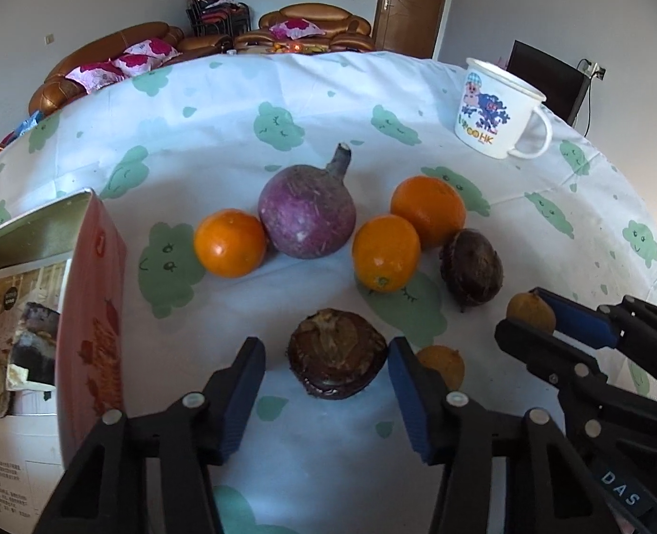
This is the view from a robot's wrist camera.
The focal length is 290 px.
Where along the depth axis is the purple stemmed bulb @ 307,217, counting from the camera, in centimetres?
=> 13.0 centimetres
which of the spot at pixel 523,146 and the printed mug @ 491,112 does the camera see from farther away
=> The spot at pixel 523,146
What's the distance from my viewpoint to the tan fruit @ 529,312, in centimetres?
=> 11.1 centimetres
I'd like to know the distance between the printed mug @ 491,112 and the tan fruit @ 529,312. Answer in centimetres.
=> 23.2 centimetres
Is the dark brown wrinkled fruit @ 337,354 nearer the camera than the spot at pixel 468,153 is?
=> Yep
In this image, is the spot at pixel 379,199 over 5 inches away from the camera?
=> Yep
